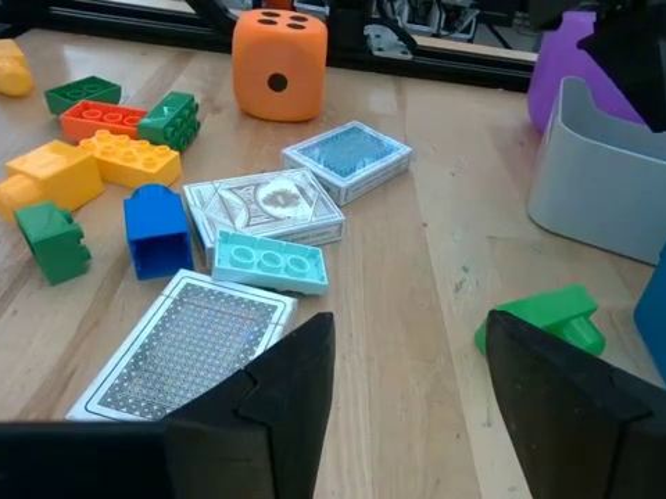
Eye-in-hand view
If you measured from the camera, how much farther would pixel (376, 61) be than pixel (268, 90) (m)? Digits only.
0.143
If you measured from the camera, how much farther would pixel (487, 223) be than pixel (373, 361) (m)? Digits only.
0.101
If you measured from the camera, how much farther would pixel (505, 286) be than pixel (121, 405) (m)? Digits only.
0.099
